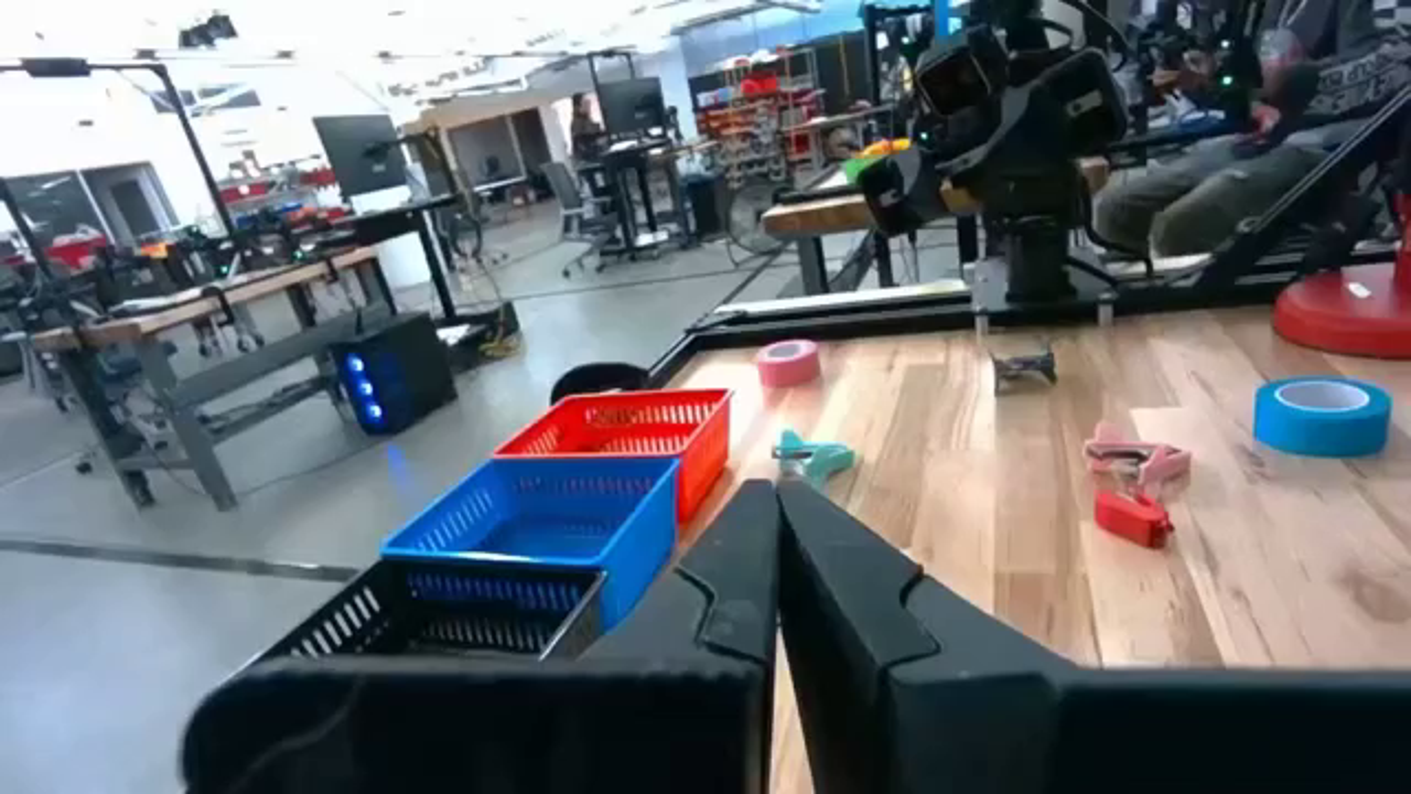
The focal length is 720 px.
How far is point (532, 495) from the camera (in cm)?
50.3
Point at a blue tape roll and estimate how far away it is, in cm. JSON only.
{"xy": [1319, 415], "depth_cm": 39.4}
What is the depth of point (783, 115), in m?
5.008
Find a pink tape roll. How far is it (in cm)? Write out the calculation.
Location: (785, 362)
Edges: (759, 368), (818, 358)
Span in the image = √((818 − 759)² + (368 − 358)²) = 60 px
True span ≈ 5.6 cm
Depth = focal length × true span ÷ span in the image = 720 × 5.6 ÷ 60 = 67.2 cm
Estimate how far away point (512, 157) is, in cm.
522.8
